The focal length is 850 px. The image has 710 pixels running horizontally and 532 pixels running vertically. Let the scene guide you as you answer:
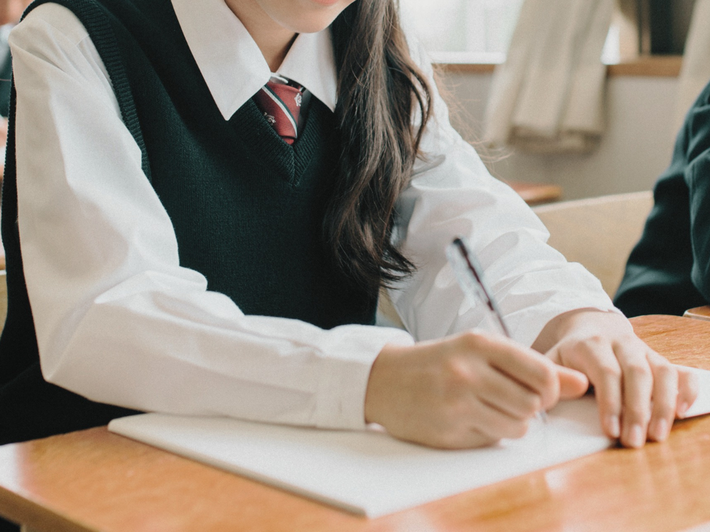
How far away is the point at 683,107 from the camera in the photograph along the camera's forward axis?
98.5 inches

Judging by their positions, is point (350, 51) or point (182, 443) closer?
point (182, 443)

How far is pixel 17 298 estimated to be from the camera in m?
0.91

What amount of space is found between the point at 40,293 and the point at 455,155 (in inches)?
23.6

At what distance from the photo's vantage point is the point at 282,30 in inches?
41.3

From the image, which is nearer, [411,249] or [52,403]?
[52,403]

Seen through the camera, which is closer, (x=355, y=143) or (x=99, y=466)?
(x=99, y=466)

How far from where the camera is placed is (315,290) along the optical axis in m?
1.08

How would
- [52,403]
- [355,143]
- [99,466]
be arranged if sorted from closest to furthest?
[99,466], [52,403], [355,143]

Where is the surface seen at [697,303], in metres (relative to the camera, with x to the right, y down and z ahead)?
(0.54, 0.06, 1.34)

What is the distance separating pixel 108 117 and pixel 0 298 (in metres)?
0.34

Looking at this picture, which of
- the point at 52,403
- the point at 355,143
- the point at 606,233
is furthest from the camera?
the point at 606,233

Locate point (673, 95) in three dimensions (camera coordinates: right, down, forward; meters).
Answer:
(1.02, -0.55, 2.71)

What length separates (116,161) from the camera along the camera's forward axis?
30.5 inches

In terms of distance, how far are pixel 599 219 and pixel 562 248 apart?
147mm

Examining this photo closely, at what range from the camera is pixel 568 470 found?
0.55 metres

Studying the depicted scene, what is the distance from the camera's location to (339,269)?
1.08 m

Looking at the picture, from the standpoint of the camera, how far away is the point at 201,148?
3.17 ft

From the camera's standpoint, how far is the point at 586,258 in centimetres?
150

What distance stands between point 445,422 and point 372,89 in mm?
588

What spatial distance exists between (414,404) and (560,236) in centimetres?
90

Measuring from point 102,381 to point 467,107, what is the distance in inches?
117

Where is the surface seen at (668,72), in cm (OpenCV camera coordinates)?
(100, -62, 270)
